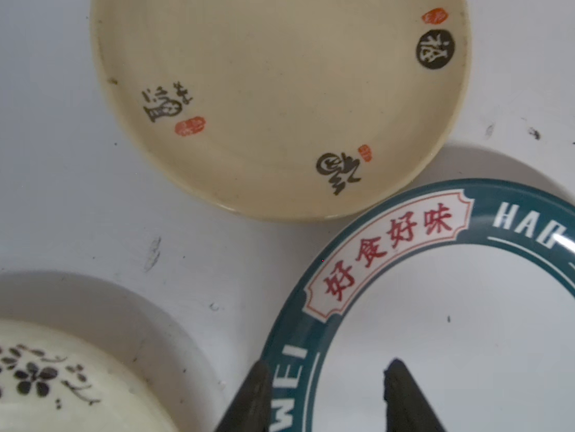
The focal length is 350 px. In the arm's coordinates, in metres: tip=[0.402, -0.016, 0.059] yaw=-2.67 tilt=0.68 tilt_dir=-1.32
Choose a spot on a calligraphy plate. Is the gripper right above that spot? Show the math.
Calligraphy plate: at (282, 26)
Where the gripper would land: (309, 343)
Offset right in the picture ≈ -0.013 m
Offset up in the picture ≈ 0.122 m
Picture right, in the arm's axes = (cos(yaw), sin(yaw)) = (cos(-2.67), sin(-2.67)) = (-0.891, -0.454)
Picture up, in the arm's axes = (-sin(yaw), cos(yaw)) = (0.454, -0.891)
Move = offset right × picture right + offset up × picture up = -0.013 × (-0.891, -0.454) + 0.122 × (0.454, -0.891) = (0.067, -0.103) m
Goal = tip + move = (0.402, -0.016) + (0.067, -0.103) = (0.469, -0.119) m
Distance to move = √(0.067² + (-0.103)²) = 0.123 m
Lined up (within 0.02 m)? 0.123 ≥ 0.02, so no
